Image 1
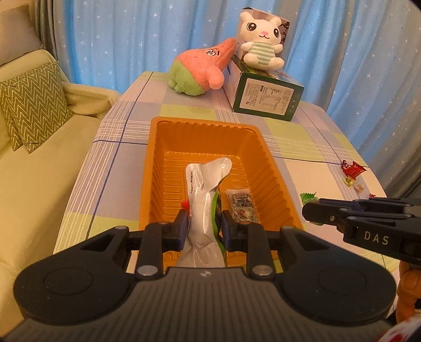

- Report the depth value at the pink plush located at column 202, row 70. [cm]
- approximately 51.2 centimeters
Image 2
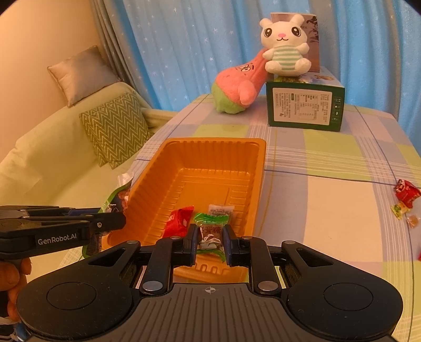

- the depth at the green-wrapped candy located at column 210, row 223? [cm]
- approximately 14.1 centimeters
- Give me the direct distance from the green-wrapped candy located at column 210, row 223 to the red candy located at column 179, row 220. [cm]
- approximately 17.6 centimeters
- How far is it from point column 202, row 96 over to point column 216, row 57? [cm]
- approximately 25.0 centimeters
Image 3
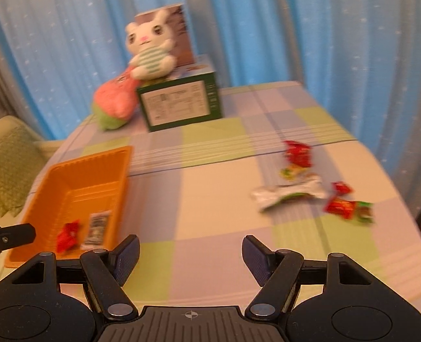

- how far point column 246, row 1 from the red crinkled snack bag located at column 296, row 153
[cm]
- approximately 64.3 centimeters
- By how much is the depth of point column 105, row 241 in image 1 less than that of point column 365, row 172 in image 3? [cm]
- 31.0 centimeters
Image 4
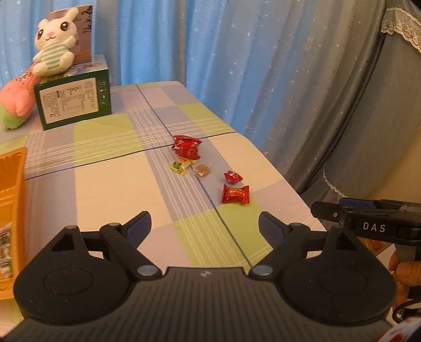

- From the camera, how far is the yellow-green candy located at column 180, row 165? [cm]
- approximately 35.9 centimeters
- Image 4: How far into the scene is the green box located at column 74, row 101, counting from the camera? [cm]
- approximately 38.8 centimeters
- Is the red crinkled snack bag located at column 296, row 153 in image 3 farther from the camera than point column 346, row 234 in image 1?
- yes
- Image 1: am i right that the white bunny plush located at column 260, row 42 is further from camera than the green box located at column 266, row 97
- no
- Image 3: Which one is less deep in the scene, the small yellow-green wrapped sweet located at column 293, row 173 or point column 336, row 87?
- the small yellow-green wrapped sweet located at column 293, row 173
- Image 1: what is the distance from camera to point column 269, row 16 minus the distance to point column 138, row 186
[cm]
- approximately 12.5 centimeters
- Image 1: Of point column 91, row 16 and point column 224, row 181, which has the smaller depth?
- point column 224, row 181
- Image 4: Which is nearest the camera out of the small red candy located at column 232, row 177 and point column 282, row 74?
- the small red candy located at column 232, row 177
